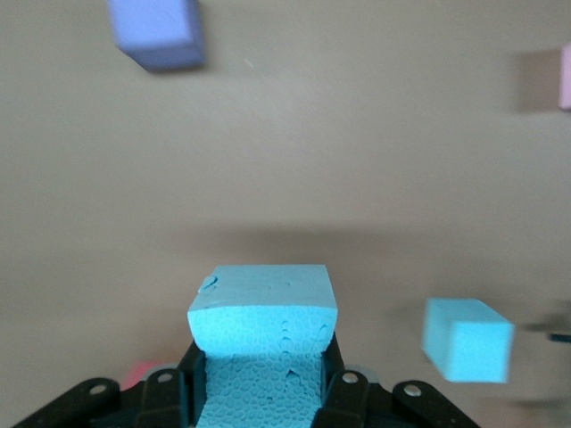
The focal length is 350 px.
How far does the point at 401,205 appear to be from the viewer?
0.36 metres

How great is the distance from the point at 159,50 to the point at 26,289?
0.28 metres

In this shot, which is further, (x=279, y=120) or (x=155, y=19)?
(x=279, y=120)

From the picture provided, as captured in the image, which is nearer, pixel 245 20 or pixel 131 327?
pixel 245 20

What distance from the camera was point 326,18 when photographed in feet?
1.08

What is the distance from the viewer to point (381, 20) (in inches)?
13.06

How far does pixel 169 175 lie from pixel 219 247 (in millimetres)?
89

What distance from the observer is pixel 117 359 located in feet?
1.24

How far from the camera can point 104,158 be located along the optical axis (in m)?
0.34

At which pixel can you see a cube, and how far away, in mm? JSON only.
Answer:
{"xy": [467, 337], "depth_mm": 328}

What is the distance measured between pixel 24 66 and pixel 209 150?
189mm

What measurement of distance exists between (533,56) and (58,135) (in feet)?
1.57

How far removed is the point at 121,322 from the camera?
372mm

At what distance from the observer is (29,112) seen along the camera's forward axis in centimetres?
33.4

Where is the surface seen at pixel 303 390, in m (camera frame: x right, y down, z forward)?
(0.006, 0.069, 0.137)

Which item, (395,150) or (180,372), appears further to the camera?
(395,150)

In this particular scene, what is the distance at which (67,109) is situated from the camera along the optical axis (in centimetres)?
33.4

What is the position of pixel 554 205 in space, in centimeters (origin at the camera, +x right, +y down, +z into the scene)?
(28.6, -1.3, 36.8)
